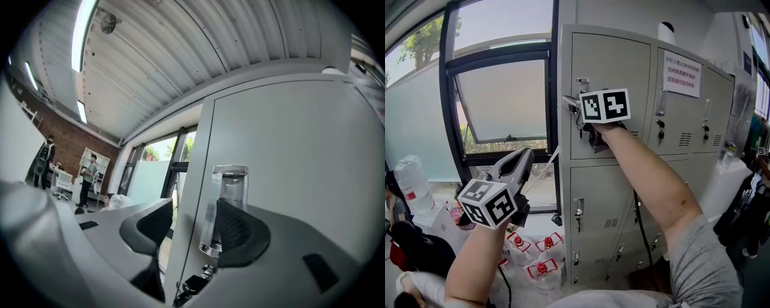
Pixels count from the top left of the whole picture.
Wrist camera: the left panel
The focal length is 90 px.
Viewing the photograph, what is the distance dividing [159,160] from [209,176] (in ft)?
5.805

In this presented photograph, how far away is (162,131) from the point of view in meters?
1.797

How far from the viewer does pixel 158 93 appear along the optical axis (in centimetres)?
129.1

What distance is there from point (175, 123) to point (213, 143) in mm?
1462

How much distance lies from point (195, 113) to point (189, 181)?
1230 millimetres

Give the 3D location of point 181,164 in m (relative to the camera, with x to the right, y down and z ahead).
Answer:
(-0.147, 0.134, 1.181)

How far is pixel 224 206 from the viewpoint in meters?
0.075

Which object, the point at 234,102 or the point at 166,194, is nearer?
the point at 234,102

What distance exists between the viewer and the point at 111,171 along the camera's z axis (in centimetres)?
298.5

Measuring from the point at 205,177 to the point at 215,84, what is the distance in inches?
43.87

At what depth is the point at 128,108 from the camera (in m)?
1.690

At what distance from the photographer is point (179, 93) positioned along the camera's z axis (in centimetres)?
125.2

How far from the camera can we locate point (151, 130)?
181.6cm

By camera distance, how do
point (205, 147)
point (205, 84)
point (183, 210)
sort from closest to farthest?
point (183, 210) < point (205, 147) < point (205, 84)

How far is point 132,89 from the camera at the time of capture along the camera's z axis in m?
1.203

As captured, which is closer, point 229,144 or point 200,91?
point 229,144

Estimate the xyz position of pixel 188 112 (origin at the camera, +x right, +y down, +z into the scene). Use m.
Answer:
(-0.063, -0.591, 1.186)
